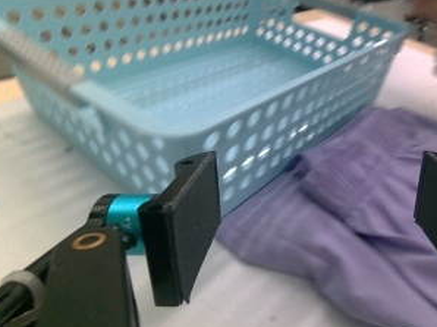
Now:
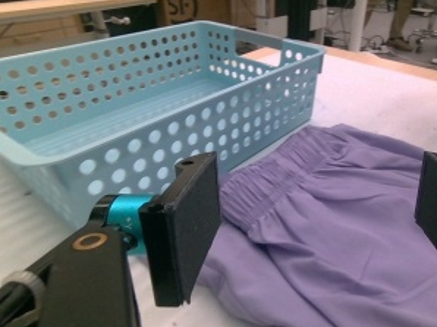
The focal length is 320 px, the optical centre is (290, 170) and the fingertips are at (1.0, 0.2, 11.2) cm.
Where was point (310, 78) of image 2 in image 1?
[385, 59]
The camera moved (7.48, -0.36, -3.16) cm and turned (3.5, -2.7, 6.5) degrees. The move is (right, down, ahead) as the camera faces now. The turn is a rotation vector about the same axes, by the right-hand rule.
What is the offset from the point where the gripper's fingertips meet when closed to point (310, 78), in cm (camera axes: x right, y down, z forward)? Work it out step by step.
In image 1: (385, 59)
Lens distortion: small
Without the rotation = (385, 59) rotated by (-3.5, 2.7, -6.5) degrees = (387, 68)
Parallax in x = 387 - 310 = 77 px
Pixels from centre = 387 - 290 = 97 px
Depth = (focal length · move right - pixels from centre · move ahead) / parallax = (320 · 7.48 - 97 · (-3.16)) / 77 = (2393.6 - (-306.52)) / 77 = 2700.12 / 77 = 35.1 cm
Right of the camera = (x - centre x) · depth / focal length = (310 - 290) · 35.1 / 320 = 2.2 cm
Down from the camera = (y - centre y) · depth / focal length = (78 - 170) · 35.1 / 320 = -10.1 cm
Offset = (right, down, depth) - fingertips = (2.2, -10.1, 35.1) - (1.0, 0.2, 11.2) = (1.2, -10.3, 23.9) cm
Is that point where the fingertips would close? no
